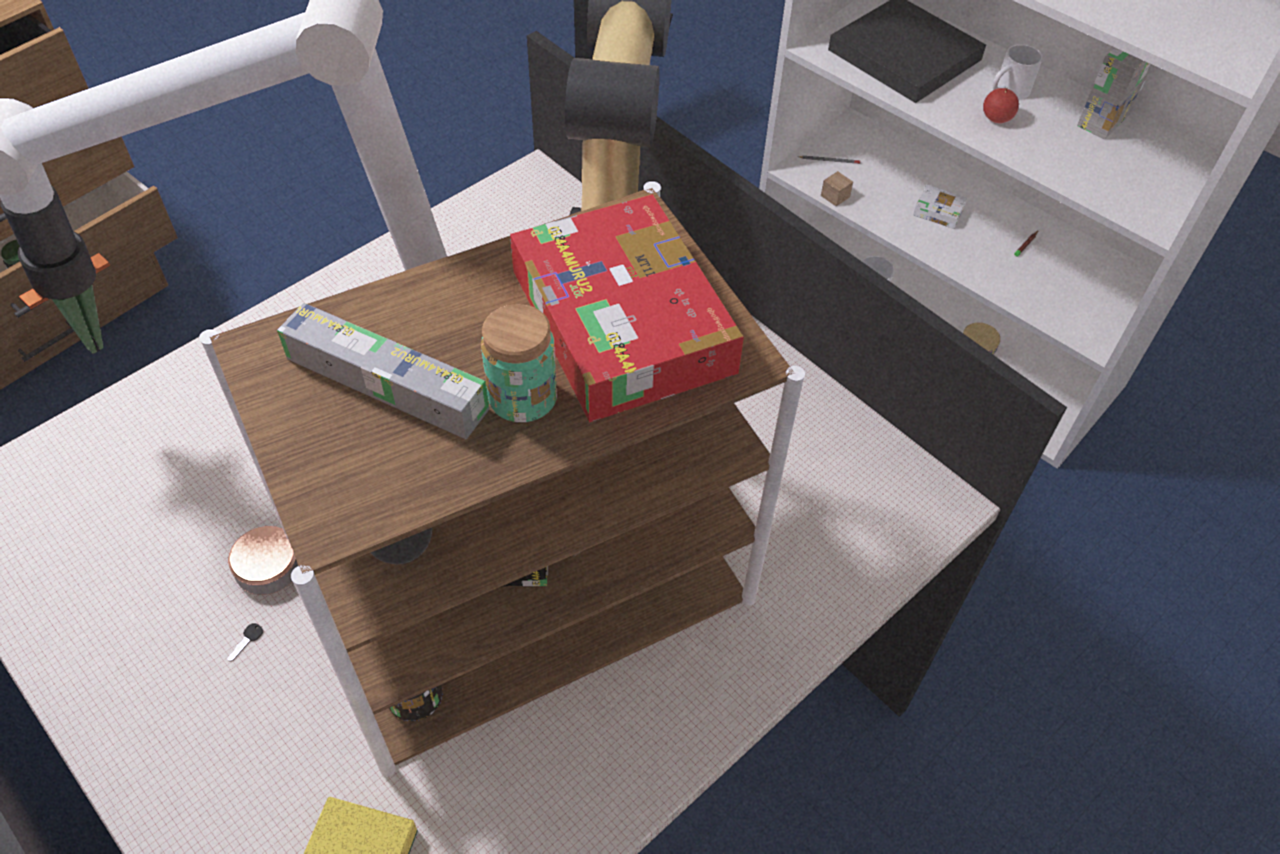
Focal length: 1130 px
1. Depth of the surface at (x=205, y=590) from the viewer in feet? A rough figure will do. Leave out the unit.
5
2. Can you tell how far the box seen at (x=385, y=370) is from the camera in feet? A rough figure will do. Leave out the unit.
3
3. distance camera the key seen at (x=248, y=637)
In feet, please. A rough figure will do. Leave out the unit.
5
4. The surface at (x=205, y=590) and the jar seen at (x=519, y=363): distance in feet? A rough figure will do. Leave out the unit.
2
